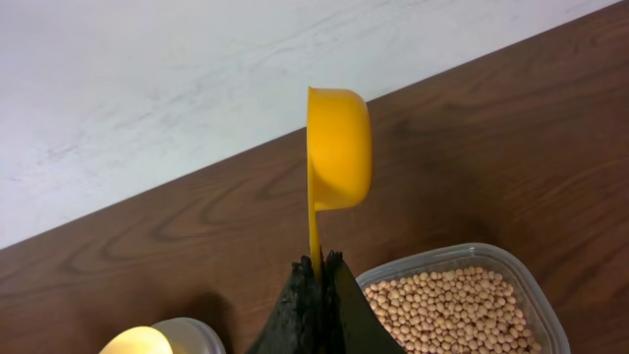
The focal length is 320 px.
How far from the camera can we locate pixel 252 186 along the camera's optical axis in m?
0.507

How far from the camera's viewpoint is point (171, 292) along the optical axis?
0.448 m

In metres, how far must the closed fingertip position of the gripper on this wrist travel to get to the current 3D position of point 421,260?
0.220

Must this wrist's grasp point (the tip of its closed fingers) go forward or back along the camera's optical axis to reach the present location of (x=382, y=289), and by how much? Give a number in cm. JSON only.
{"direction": "forward", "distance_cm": 19.4}

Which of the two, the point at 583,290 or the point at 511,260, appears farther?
the point at 583,290

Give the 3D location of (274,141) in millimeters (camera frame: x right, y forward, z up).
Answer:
(-63, 547, 58)

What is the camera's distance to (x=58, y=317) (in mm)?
499

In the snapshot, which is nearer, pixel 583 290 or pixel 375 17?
pixel 583 290

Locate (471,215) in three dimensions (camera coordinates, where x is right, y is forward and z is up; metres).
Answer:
(0.183, 0.363, -0.046)

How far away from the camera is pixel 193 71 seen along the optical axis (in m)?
0.432

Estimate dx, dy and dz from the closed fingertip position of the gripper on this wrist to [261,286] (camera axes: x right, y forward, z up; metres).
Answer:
(-0.063, 0.310, -0.107)

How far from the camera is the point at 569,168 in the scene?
1.169 ft

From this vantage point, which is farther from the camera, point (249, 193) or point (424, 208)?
point (249, 193)

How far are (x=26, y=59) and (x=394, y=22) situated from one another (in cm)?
46.8

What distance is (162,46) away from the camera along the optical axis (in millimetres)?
401

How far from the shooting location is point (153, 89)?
0.442 meters

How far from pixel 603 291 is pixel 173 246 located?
0.523m

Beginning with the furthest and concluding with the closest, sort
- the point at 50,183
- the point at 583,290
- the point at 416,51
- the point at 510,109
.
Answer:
the point at 50,183 > the point at 416,51 > the point at 510,109 > the point at 583,290

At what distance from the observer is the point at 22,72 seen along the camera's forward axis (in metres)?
0.397

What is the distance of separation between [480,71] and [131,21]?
480mm

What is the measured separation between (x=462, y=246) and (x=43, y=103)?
54.4 centimetres

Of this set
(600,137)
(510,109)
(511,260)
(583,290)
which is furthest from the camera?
(510,109)

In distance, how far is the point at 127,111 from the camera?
0.460 m

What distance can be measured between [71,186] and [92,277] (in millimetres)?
164

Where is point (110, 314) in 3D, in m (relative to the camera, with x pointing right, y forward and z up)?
(-0.296, 0.466, -0.205)

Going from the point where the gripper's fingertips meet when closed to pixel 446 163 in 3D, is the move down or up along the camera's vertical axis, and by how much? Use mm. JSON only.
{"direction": "up", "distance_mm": 50}

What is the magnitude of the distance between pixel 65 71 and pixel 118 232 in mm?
282
